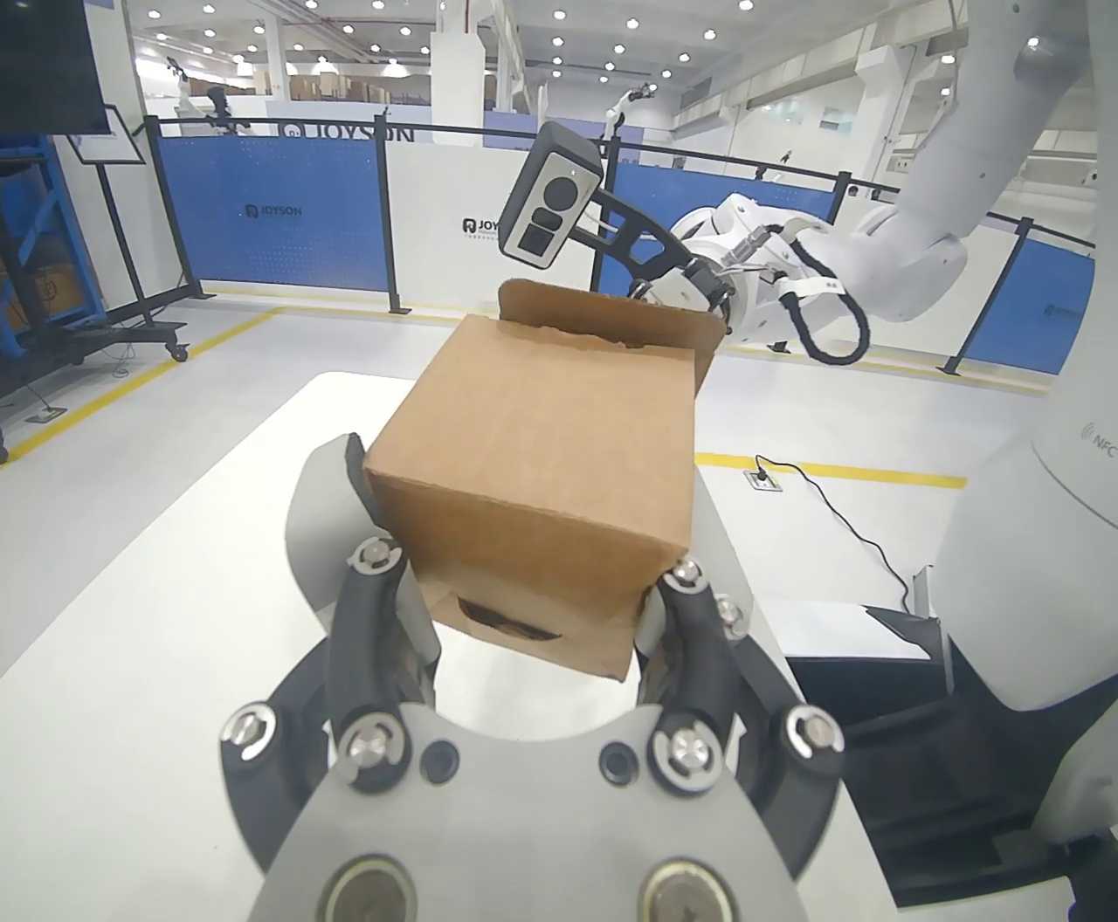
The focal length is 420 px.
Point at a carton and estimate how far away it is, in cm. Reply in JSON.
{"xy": [541, 435], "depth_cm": 10.2}
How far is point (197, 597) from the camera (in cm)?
33.1
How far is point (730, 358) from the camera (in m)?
2.86
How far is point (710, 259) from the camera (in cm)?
26.7
